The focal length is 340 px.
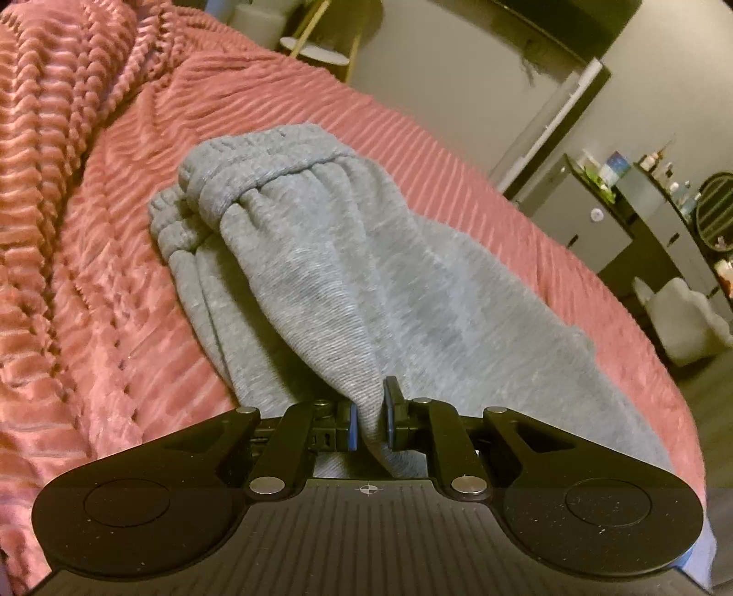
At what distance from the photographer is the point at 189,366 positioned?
15.7 centimetres

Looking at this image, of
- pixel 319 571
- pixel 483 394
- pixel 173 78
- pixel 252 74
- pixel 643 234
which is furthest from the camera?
pixel 643 234

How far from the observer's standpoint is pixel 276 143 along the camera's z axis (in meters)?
0.20

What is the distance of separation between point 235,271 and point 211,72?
333 mm

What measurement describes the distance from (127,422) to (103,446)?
0.057 ft

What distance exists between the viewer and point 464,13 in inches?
47.50

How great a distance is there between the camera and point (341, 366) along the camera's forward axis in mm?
129

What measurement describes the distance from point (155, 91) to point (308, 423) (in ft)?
1.26

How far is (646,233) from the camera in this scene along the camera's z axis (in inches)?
42.19

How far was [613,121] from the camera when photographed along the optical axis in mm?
1129

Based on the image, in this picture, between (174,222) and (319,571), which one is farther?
(174,222)

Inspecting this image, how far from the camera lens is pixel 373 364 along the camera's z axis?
0.430 feet

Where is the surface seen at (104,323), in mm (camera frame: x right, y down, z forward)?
(-142, 13, 146)

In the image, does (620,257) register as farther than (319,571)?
Yes

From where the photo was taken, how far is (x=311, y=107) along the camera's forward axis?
364 mm

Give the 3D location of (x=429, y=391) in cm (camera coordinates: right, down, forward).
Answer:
(3.9, 5.5, 19.7)

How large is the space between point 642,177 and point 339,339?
5.311 feet

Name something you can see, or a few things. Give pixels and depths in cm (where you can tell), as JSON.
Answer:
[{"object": "dark dresser", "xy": [642, 220], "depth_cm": 106.6}, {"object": "bunched pink blanket", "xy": [41, 115]}, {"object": "small round side table", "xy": [316, 51], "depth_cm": 143.8}, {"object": "pink ribbed bedspread", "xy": [92, 275], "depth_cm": 15.9}, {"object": "white plush stool", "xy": [683, 321]}, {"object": "gathered elastic waistband", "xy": [238, 184], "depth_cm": 16.5}]
